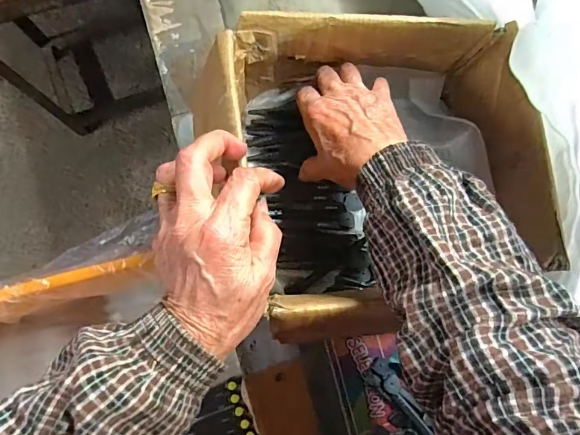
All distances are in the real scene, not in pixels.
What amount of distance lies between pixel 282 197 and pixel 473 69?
0.218 meters

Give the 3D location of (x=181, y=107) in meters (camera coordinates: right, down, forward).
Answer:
(-0.114, -0.118, 0.440)

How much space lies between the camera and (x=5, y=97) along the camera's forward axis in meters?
1.114

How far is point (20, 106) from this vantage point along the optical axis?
1.116 meters

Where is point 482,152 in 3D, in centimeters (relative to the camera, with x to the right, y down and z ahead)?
(18.0, -6.0, 35.9)

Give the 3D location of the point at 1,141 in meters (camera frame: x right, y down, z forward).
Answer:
(-0.743, -0.197, 1.109)

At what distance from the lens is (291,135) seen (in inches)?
15.12

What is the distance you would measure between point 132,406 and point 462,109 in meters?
0.370

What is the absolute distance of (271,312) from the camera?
0.866ft

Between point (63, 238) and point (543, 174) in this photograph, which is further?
point (63, 238)

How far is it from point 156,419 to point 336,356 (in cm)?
22.0

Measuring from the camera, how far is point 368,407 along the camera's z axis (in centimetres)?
40.0

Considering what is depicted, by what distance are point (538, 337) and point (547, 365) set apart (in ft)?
0.065

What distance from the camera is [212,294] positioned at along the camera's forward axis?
0.231m

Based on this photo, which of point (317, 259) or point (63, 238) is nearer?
point (317, 259)

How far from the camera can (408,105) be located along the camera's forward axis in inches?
16.14

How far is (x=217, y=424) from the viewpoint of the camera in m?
0.662

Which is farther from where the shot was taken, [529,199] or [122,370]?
[529,199]

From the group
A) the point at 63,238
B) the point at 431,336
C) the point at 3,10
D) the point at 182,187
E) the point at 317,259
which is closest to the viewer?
the point at 431,336

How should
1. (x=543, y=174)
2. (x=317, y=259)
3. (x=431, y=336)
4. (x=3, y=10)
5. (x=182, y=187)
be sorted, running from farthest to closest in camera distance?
(x=3, y=10) → (x=317, y=259) → (x=543, y=174) → (x=182, y=187) → (x=431, y=336)

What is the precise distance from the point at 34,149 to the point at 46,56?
23.9cm

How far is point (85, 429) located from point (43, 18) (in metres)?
1.226

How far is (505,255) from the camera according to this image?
22.5cm
